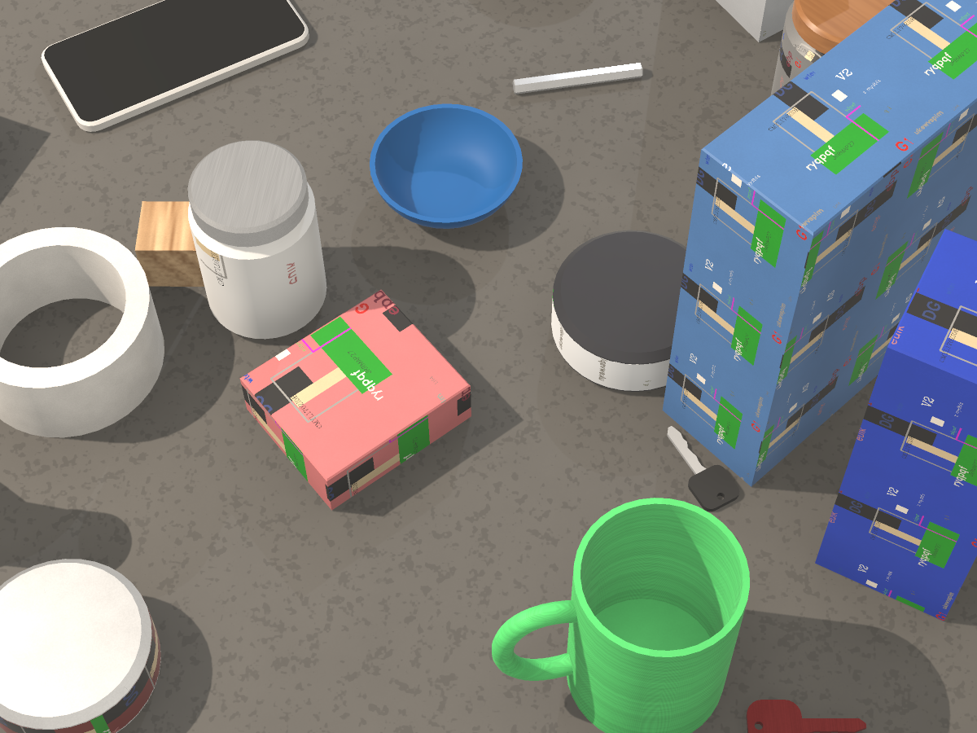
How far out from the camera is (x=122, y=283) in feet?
2.99

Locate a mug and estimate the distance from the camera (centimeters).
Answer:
(646, 602), 85.1 centimeters

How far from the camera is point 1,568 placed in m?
0.87

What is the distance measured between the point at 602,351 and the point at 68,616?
11.50 inches

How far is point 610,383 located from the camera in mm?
912

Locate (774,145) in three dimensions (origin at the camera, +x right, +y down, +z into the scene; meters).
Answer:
(0.120, -0.093, 0.737)

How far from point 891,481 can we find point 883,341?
5.23 inches

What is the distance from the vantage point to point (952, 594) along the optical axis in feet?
2.71

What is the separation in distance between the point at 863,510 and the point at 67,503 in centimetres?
39.3

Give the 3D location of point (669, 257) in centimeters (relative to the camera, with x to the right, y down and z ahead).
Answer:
(9.5, -5.7, 92.4)

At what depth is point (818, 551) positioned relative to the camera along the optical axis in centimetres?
86.9

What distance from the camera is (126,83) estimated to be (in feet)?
3.37

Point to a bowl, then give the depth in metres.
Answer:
(446,165), 0.999 metres

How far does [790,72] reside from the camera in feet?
3.12

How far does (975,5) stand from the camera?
780 mm

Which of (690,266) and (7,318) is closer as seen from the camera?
(690,266)

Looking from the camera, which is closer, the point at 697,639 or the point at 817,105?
the point at 817,105

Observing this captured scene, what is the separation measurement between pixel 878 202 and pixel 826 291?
0.161 ft
